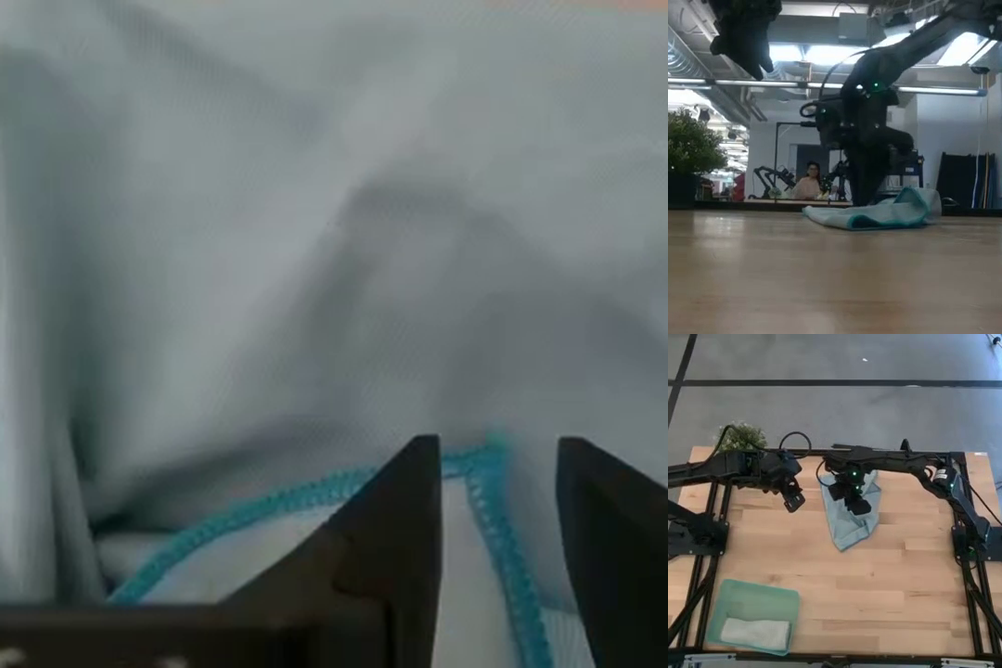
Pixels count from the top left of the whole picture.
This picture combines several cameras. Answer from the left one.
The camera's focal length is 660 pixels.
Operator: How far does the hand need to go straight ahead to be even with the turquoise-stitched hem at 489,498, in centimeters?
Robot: 2.0
